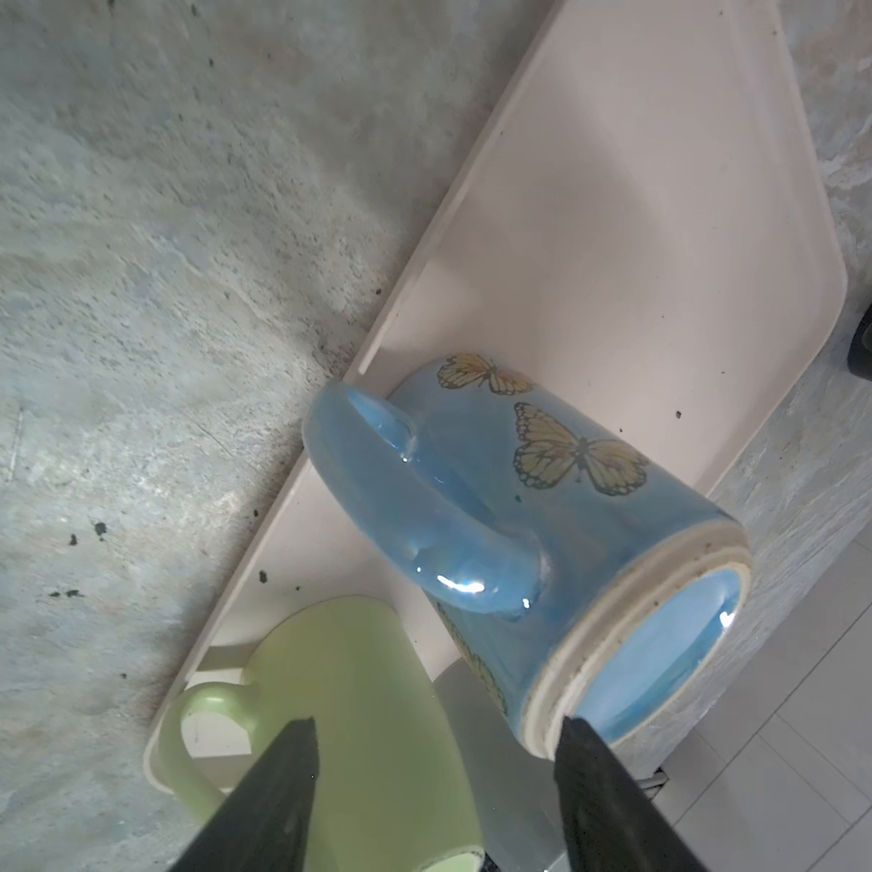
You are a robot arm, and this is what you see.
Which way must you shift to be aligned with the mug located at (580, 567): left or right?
right
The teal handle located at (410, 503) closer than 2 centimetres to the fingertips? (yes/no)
no
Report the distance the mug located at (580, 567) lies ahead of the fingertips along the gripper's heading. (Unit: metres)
around 0.029 metres
